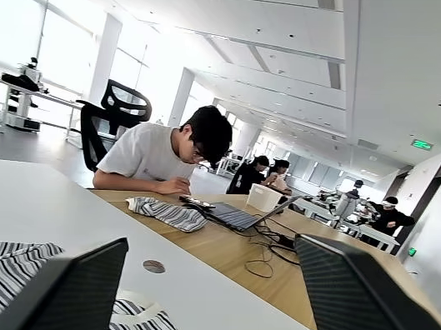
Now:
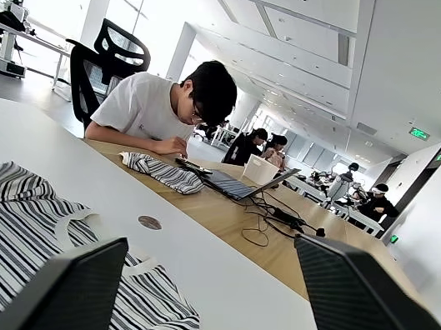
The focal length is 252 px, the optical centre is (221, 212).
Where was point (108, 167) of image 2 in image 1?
[114, 215]
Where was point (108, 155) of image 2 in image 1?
[115, 203]
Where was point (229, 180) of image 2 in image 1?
[233, 211]
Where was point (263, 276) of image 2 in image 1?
[266, 311]
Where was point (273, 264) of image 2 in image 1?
[278, 296]
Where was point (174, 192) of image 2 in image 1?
[178, 232]
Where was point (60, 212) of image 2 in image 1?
hidden
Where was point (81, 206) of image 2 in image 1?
hidden
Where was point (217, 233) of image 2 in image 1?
[221, 269]
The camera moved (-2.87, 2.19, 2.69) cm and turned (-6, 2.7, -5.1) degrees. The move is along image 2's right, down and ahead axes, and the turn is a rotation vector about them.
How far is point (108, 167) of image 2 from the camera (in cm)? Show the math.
Match in image 1: (114, 215)
Lens distortion: small
Corrected for the turn = (114, 215) rotated by (6, -2.7, 5.1) degrees = (100, 178)
Parallax in y = 178 - 167 = 11 px
Pixels from centre = 178 - 212 = -34 px
Depth = (focal length * move down - pixels from centre * move ahead) / parallax = (252 * 2.19 - (-34) * 2.69) / 11 = (551.88 - (-91.46)) / 11 = 643.34 / 11 = 58.5 cm
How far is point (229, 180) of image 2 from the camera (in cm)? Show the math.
Match in image 1: (233, 211)
Lens distortion: small
Corrected for the turn = (233, 211) rotated by (6, -2.7, 5.1) degrees = (222, 185)
Parallax in x = 222 - 229 = -7 px, too small to triangulate
Estimated depth ~ 103.2 cm
